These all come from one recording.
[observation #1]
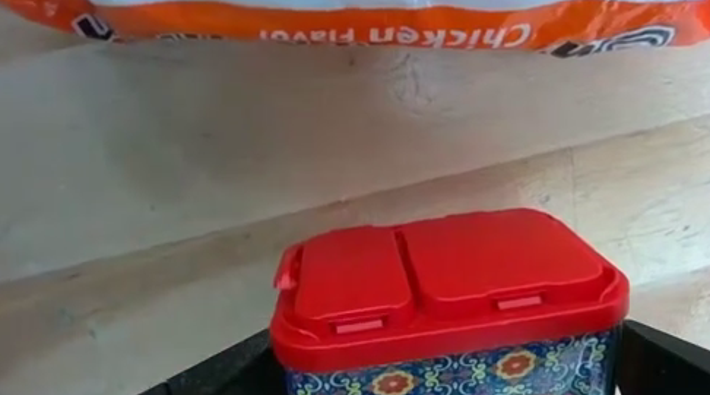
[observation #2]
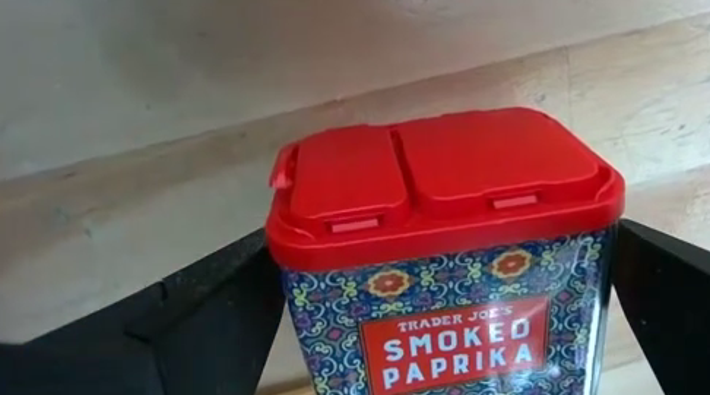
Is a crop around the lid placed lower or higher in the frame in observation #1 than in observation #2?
lower

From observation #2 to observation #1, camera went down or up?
up

